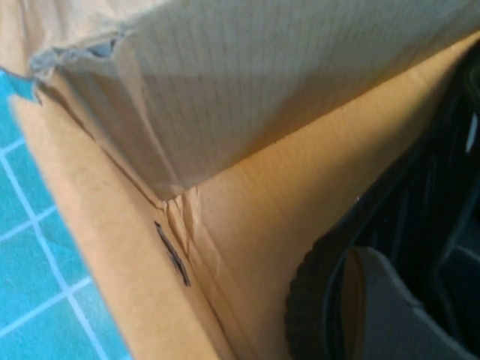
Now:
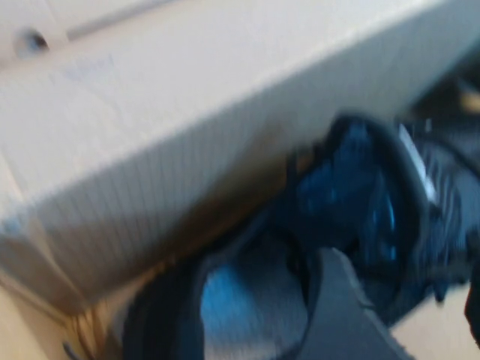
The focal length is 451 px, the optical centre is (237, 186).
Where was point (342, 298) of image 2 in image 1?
on the gripper
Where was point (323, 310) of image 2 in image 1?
on the gripper
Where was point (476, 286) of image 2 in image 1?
on the gripper
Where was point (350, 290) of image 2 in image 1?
on the gripper
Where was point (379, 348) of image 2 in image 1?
on the gripper
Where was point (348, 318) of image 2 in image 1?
on the gripper
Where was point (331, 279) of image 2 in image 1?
on the gripper
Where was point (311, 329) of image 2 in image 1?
on the gripper
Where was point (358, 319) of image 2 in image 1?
on the gripper
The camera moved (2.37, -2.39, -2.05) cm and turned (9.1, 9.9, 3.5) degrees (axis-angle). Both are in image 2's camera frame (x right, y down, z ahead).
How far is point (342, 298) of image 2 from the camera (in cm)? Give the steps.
Match in image 1: it moves with the camera, so can't triangulate
Estimated depth ≈ 8.2 cm
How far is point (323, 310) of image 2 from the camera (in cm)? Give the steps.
Match in image 1: it moves with the camera, so can't triangulate
Estimated depth ≈ 7.8 cm
